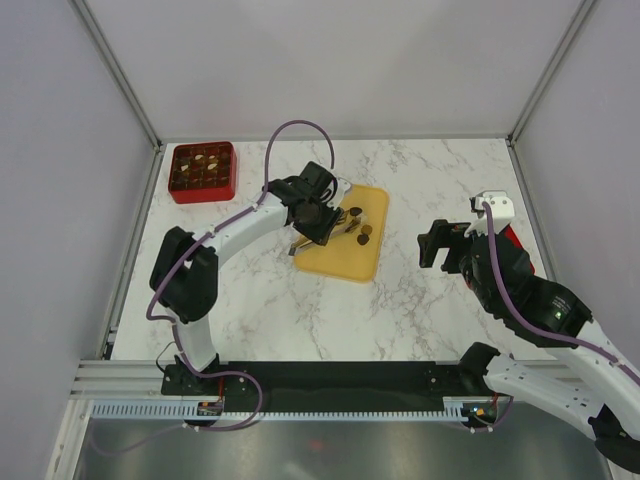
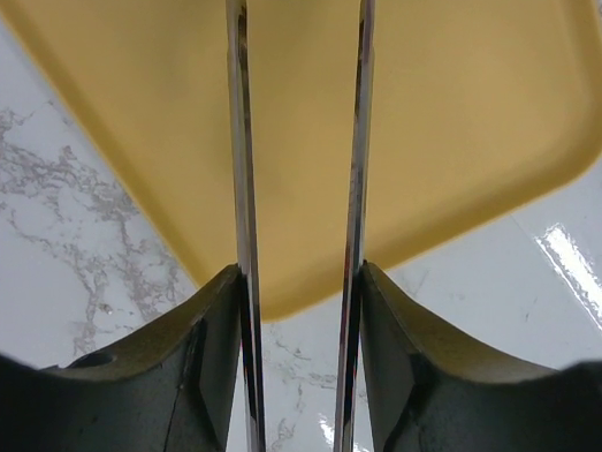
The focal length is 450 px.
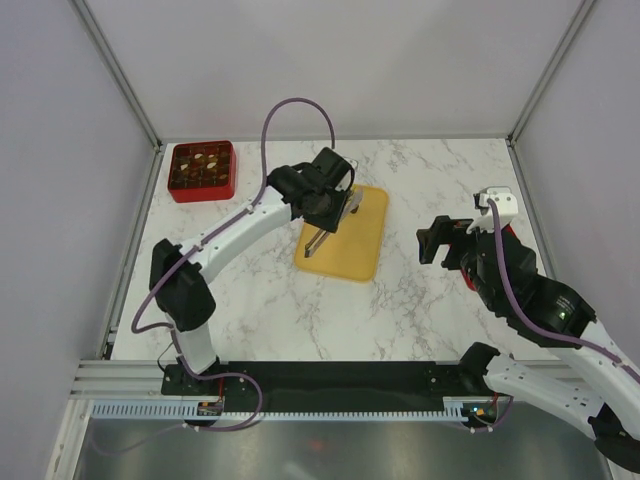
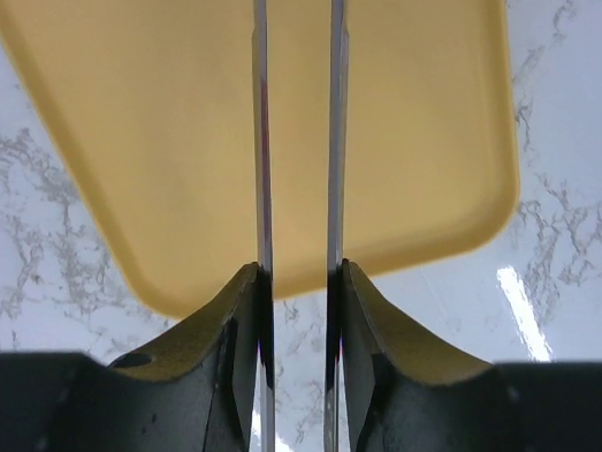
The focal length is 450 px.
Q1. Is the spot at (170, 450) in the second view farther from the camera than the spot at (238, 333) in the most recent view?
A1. no

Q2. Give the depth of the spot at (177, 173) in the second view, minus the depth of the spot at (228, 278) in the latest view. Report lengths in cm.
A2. -5 cm

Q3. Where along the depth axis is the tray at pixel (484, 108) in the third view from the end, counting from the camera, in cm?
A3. 21 cm

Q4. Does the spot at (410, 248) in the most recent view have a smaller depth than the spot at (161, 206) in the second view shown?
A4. no

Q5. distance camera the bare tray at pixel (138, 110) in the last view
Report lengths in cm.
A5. 22 cm

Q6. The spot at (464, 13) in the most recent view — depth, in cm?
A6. 21 cm

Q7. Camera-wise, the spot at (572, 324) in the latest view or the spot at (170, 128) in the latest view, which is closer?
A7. the spot at (170, 128) in the latest view

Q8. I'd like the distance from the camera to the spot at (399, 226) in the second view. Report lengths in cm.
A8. 24 cm

